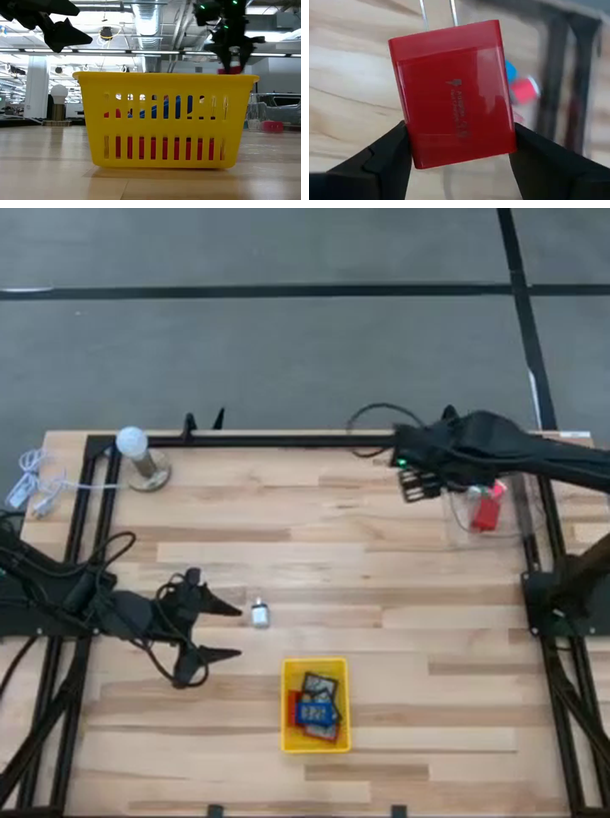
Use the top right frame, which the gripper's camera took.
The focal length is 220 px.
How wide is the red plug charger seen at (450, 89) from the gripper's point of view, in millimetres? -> 43
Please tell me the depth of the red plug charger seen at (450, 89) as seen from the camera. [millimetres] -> 86
